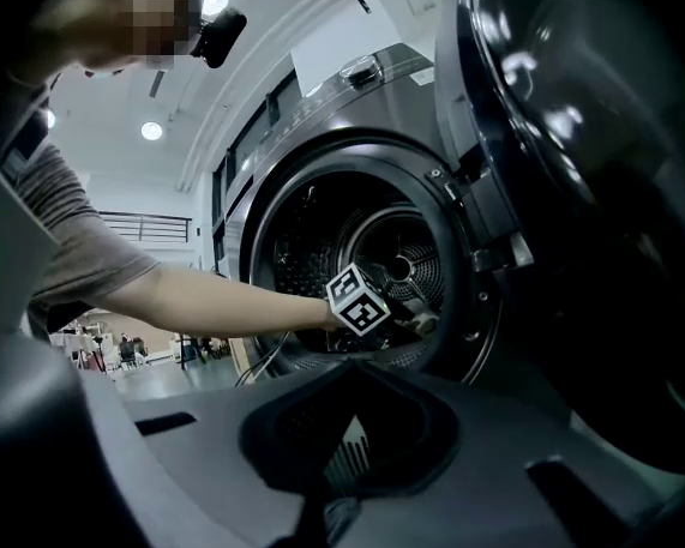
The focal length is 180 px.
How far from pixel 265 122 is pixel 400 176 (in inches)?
158.72

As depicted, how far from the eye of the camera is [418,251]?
0.618 meters

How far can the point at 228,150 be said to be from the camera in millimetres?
3445

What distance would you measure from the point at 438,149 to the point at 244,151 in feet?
14.567

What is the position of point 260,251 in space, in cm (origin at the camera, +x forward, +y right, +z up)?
(37.8, -17.9, 5.0)

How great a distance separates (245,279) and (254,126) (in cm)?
433.2

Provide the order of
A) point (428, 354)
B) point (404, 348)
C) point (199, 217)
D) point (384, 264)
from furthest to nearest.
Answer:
point (199, 217), point (384, 264), point (404, 348), point (428, 354)

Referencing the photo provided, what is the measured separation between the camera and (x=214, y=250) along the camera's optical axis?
3.577 meters

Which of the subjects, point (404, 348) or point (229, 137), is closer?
point (404, 348)

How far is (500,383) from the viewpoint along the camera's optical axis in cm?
13.1

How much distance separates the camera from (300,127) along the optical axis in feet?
0.862

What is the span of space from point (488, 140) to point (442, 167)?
0.294 feet

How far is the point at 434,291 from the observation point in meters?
0.587

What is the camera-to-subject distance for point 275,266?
1.377 ft

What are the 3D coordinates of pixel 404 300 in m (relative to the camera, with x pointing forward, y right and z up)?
(0.651, 0.234, -0.100)

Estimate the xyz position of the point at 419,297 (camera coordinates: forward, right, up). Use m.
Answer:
(0.620, 0.279, -0.088)

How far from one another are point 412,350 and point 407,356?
0.011 meters

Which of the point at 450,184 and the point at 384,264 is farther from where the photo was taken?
the point at 384,264

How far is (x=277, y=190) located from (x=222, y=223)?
12.898ft

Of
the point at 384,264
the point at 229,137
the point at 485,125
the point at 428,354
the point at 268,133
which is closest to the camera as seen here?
the point at 485,125

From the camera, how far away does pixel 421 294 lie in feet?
2.016

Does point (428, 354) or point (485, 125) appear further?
point (428, 354)

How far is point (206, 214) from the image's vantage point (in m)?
3.701
